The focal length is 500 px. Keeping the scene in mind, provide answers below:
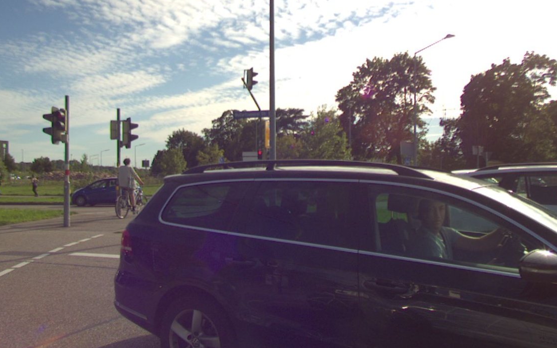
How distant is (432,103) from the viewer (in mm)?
79509

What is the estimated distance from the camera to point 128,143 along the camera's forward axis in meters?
16.1

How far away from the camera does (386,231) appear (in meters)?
3.99

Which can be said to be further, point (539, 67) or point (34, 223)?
point (539, 67)

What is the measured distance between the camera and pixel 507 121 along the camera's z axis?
59.0 meters

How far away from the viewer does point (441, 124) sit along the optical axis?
67.0m

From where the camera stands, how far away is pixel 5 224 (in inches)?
546

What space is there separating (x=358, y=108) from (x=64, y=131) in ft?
220

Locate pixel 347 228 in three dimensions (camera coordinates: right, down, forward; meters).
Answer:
(0.57, 0.45, 4.22)

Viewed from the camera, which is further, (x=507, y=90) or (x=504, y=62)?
(x=504, y=62)

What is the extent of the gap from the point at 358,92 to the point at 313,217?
7451 centimetres

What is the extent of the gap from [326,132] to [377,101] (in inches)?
1396

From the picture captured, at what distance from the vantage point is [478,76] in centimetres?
6588

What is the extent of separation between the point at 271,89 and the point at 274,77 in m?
0.33

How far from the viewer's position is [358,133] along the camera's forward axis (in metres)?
76.6

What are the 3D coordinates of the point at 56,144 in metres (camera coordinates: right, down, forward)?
(-6.12, -0.80, 13.44)

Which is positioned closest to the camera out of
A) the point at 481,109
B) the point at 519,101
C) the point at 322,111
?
the point at 322,111

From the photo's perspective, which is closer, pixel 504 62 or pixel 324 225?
pixel 324 225

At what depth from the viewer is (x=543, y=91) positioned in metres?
57.9

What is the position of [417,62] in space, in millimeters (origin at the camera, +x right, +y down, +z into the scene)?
(20580, -16045, 75692)

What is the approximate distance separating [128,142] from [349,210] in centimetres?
1422

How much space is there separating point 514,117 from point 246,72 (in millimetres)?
45377

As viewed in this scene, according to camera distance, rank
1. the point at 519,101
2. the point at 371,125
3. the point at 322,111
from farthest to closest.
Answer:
the point at 371,125 > the point at 519,101 > the point at 322,111
